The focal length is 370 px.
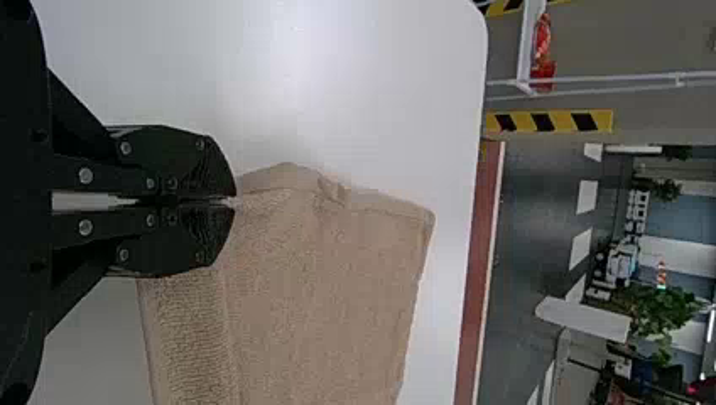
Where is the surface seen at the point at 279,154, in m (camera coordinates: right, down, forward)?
(-0.056, -0.033, 0.259)

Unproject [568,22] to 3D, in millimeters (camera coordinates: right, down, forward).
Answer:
(1048, -891, 1806)

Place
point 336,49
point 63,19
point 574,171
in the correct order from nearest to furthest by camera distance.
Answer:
point 63,19 < point 336,49 < point 574,171

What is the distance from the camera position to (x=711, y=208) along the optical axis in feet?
34.266

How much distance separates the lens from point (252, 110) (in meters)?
0.239

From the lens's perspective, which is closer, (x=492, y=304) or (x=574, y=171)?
(x=492, y=304)

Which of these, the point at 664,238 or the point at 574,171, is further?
the point at 664,238

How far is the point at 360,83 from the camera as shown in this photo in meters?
0.316

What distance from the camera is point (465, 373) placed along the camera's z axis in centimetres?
281.2

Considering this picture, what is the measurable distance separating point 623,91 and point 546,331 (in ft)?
13.993

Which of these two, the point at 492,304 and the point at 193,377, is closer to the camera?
the point at 193,377

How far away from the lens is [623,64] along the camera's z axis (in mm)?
1659

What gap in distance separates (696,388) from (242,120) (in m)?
6.923

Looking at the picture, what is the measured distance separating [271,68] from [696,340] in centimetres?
1321.0

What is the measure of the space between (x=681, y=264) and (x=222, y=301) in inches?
569.70

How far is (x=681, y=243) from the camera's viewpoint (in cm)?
1082.8

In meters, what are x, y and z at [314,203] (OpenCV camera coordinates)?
(-0.033, 0.002, 0.282)

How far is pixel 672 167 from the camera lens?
432.88 inches

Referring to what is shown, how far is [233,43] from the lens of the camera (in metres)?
0.224

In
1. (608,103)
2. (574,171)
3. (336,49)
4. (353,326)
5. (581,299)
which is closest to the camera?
(336,49)

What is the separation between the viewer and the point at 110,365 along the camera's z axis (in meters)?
0.191

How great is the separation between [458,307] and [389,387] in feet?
0.594

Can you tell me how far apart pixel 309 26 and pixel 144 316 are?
0.219 metres
